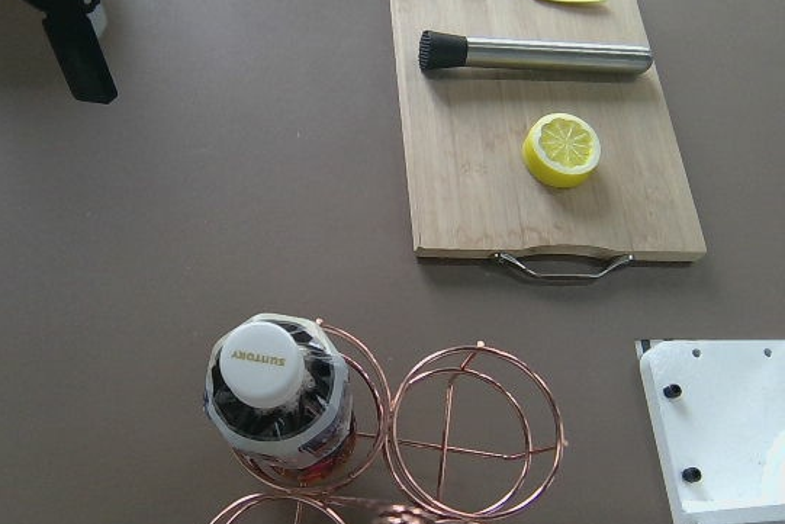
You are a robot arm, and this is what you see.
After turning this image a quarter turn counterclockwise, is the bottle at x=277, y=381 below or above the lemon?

Below.

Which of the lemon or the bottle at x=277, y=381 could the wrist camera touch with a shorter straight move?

The bottle.

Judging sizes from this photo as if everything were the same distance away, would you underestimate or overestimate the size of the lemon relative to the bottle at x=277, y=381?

Underestimate.

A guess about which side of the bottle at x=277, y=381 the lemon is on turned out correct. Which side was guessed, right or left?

Right.

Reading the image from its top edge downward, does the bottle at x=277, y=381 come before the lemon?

No.

